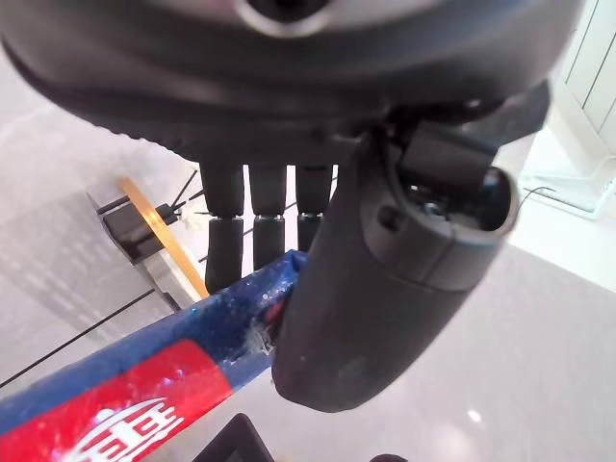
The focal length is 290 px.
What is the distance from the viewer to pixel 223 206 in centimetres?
14.0

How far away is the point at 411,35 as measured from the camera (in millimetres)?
38

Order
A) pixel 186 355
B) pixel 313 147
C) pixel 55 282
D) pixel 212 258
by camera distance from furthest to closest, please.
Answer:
1. pixel 55 282
2. pixel 212 258
3. pixel 186 355
4. pixel 313 147

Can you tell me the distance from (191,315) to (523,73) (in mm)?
108

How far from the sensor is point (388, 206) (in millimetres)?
51

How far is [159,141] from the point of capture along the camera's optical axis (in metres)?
0.067

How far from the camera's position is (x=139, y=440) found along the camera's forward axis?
88 mm

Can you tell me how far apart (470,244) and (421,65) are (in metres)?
0.030

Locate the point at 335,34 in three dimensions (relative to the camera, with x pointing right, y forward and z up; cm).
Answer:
(0.4, 3.9, 2.9)

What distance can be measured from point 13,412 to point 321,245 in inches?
3.81

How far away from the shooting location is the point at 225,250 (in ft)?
0.467

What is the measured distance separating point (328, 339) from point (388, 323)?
17 millimetres

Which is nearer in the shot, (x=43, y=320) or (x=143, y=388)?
(x=143, y=388)

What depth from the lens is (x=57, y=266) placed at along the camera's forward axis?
0.389 meters

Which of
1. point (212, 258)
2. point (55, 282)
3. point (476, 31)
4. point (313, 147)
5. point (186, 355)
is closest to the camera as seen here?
point (476, 31)

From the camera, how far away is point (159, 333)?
0.320 feet

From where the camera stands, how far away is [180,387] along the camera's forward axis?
3.63 inches

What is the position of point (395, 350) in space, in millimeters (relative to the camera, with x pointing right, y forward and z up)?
(20, 68, -25)

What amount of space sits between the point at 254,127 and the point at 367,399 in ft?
0.256

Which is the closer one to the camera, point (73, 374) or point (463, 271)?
point (463, 271)

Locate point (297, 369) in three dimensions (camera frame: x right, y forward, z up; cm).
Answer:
(-0.3, 8.6, -3.8)

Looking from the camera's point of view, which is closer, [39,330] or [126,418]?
[126,418]

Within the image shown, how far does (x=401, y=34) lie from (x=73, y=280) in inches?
20.34
